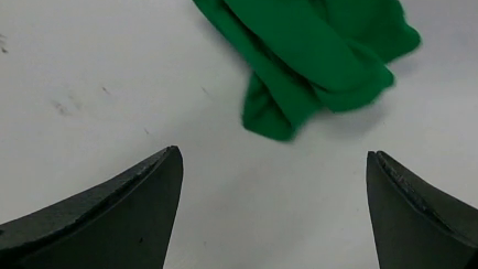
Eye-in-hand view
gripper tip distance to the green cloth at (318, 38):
0.238 meters
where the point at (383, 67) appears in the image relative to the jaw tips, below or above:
above
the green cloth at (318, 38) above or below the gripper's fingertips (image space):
above
